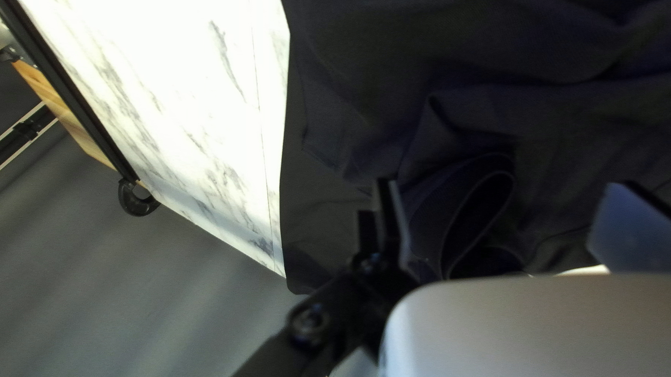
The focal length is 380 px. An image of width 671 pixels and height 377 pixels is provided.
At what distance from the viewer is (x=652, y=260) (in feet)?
0.396

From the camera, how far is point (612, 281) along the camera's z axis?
3.00 inches

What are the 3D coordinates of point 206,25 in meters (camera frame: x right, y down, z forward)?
(-0.086, -0.113, 0.248)

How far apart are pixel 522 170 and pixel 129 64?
34.1 centimetres

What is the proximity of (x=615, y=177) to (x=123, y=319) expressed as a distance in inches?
30.30

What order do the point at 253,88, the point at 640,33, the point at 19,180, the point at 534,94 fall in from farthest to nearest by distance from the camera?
the point at 19,180, the point at 253,88, the point at 534,94, the point at 640,33

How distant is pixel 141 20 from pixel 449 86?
0.239m

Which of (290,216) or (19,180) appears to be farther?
(19,180)

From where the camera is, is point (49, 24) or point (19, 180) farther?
point (19, 180)

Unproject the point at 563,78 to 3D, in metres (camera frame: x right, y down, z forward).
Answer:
(0.078, -0.041, 0.130)

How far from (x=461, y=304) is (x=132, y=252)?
793 mm

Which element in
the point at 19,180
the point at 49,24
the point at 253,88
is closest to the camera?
the point at 253,88

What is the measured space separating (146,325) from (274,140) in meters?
0.549

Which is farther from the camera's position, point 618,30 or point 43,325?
point 43,325

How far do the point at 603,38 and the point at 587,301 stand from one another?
83mm

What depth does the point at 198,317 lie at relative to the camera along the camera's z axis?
0.698 metres

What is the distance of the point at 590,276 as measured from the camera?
7.8 centimetres

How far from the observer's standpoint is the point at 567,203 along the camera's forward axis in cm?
20.2

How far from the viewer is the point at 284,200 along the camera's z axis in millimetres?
393

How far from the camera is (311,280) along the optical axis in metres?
0.583

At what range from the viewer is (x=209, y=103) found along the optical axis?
1.081 feet

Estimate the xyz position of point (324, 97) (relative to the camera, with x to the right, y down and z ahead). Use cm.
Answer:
(-0.8, -6.1, 23.0)

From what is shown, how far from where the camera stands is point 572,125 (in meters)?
0.148
